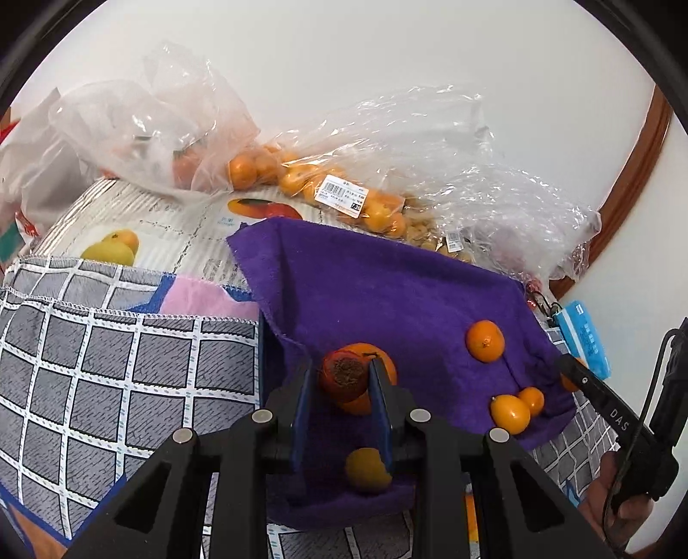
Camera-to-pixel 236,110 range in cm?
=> Pixel 236,110 sits about 19.5 centimetres away.
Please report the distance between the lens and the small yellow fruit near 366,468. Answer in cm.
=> 11.4 centimetres from the camera.
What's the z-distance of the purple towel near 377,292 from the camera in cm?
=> Roughly 23.6 centimetres from the viewpoint.
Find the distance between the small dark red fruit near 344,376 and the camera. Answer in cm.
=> Looks like 11.9 centimetres.
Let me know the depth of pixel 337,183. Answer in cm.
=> It's about 28.8 centimetres away.
